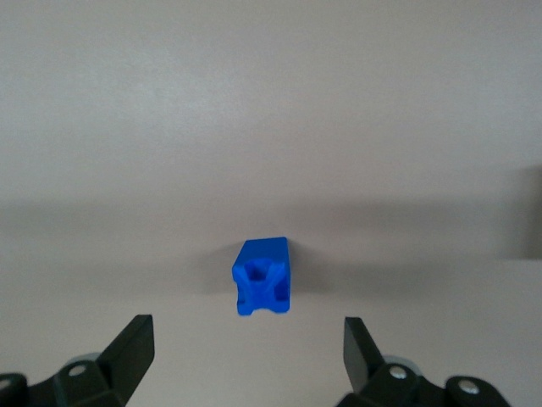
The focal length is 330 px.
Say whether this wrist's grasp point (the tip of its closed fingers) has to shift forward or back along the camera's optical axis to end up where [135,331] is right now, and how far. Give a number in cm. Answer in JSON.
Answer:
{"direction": "back", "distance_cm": 3.4}

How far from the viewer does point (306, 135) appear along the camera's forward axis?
0.332m

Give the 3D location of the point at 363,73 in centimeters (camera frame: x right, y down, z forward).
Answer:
(8.7, -12.8, 31.8)

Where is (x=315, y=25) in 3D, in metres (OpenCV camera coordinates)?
(0.039, -0.173, 0.313)

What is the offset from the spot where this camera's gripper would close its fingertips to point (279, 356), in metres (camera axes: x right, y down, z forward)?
(0.016, 0.125, 0.224)

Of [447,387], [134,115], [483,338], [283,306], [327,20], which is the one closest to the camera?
[447,387]

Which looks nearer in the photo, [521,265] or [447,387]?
[447,387]

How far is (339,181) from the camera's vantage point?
1.111 ft

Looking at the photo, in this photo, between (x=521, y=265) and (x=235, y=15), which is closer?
(x=235, y=15)

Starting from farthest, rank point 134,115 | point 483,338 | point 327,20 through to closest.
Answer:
point 483,338, point 134,115, point 327,20

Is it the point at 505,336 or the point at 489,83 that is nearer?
the point at 489,83

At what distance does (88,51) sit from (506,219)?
0.463 m

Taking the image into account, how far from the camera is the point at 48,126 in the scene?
344 mm

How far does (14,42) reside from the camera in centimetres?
33.1

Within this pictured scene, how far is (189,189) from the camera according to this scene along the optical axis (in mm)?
349

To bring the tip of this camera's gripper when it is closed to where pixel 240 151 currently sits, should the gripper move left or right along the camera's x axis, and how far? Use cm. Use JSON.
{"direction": "left", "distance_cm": 2.6}

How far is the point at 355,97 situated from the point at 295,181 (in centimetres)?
10.3

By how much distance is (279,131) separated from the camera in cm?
33.3

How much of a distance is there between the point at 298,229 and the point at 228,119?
0.445 ft

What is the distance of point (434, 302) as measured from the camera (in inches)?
14.02

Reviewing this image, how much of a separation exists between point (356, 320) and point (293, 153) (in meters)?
0.226

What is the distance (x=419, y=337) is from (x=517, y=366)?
0.376 feet

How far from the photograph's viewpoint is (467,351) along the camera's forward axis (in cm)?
36.5

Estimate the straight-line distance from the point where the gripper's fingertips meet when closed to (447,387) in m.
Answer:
0.084

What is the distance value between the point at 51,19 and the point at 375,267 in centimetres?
42.1

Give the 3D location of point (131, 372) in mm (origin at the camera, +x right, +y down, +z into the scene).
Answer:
(-52, 61, 117)

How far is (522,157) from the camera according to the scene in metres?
0.323
